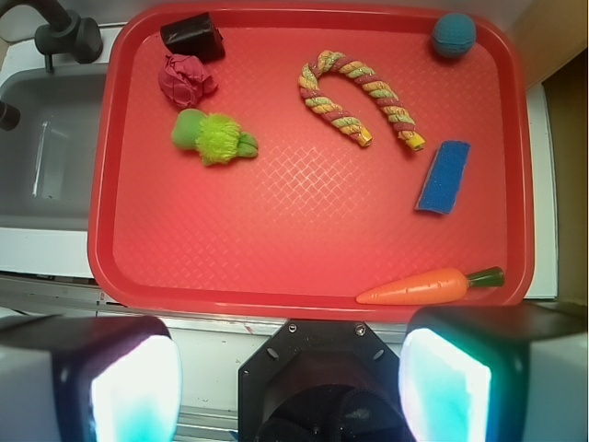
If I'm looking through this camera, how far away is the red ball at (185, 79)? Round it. 27 centimetres
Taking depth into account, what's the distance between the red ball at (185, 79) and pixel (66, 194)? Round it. 18 centimetres
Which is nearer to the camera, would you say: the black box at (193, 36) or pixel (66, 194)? the black box at (193, 36)
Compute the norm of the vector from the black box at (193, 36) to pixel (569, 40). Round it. 34 centimetres
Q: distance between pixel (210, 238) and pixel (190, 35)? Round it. 19 centimetres
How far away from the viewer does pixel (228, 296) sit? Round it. 28 centimetres
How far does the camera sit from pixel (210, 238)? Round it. 29 centimetres
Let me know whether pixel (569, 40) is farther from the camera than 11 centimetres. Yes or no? yes
